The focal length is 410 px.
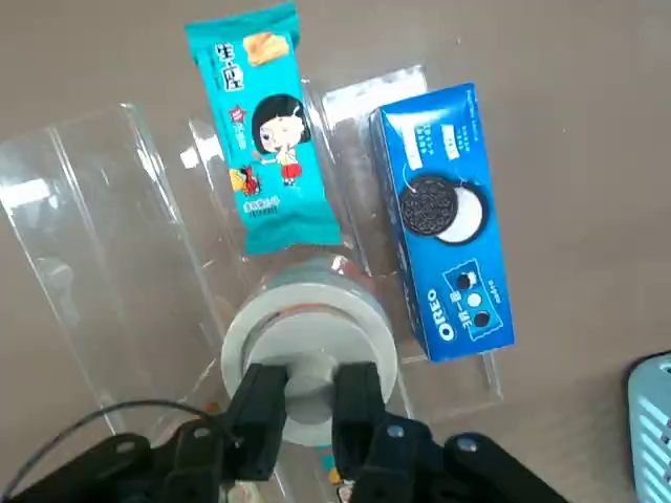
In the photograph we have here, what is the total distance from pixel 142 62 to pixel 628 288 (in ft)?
1.50

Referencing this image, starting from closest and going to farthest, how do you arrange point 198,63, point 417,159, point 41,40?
point 198,63 → point 417,159 → point 41,40

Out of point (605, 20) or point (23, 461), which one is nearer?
point (605, 20)

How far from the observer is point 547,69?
325 millimetres

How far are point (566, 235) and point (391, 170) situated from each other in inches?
7.78

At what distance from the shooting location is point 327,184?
0.34 metres

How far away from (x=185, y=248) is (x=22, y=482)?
0.28 meters

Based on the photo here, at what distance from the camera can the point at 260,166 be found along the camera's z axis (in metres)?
0.21

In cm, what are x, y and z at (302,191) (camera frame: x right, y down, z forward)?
(-1.9, -3.4, 21.2)

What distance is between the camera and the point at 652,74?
12.95 inches

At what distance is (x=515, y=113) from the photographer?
1.086ft

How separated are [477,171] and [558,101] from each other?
141mm

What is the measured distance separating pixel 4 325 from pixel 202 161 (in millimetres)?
228

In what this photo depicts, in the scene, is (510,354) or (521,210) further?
(510,354)

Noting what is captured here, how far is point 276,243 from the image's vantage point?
22.6 cm

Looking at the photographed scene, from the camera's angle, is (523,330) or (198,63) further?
(523,330)

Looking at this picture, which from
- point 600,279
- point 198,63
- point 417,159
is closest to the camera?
point 198,63

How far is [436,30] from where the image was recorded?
1.036 ft

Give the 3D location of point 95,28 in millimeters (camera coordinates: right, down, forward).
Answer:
(-185, -173, 306)

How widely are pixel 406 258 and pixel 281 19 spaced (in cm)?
15.9

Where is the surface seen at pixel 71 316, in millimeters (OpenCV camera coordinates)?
(-233, 53, 351)

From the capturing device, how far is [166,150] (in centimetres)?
32.6

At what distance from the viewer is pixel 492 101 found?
12.92 inches
